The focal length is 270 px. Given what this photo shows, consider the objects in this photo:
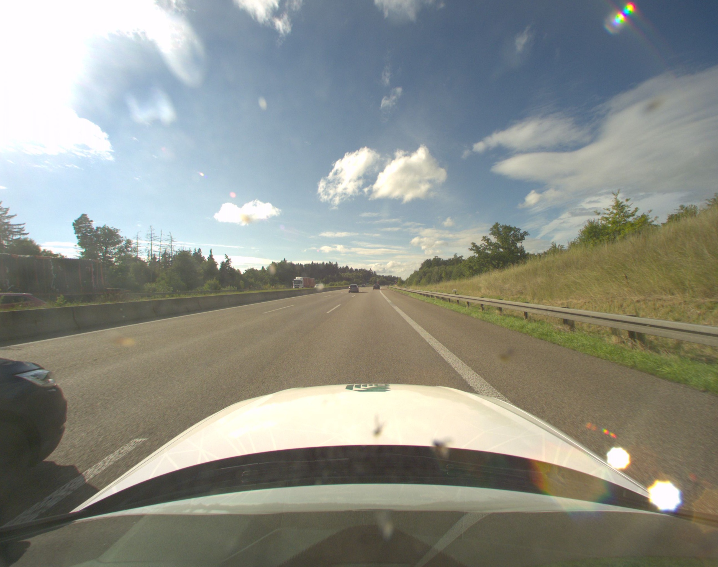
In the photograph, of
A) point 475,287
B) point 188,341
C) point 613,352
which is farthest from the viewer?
point 475,287

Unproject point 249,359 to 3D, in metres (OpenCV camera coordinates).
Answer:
(-2.34, 1.56, 5.47)

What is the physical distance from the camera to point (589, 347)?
19.0 feet

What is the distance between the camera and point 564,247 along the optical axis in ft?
51.3

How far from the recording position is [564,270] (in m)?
13.6

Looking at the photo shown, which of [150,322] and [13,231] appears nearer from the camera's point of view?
[150,322]

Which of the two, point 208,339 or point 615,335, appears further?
point 208,339

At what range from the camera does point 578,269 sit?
12191mm

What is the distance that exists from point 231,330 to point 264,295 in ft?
62.3

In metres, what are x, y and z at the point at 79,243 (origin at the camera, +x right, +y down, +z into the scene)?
(-71.17, -9.52, 67.08)

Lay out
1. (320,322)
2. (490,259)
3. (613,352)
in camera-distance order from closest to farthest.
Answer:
1. (613,352)
2. (320,322)
3. (490,259)

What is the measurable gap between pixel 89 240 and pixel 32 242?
34.7 ft

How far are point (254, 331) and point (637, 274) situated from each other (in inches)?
507

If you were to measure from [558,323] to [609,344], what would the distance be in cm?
233

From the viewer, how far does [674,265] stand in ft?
25.5

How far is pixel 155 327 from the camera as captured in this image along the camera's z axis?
32.8ft

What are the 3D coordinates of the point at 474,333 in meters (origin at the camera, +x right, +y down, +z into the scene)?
(3.25, 1.50, 7.89)

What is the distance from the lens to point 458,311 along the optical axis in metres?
13.7

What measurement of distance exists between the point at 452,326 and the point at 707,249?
754 cm

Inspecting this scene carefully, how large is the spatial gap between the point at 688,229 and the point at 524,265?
31.2 ft

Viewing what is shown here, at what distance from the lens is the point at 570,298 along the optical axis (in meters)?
11.5

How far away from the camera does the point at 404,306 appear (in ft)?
56.9

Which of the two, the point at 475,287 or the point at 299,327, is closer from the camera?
the point at 299,327
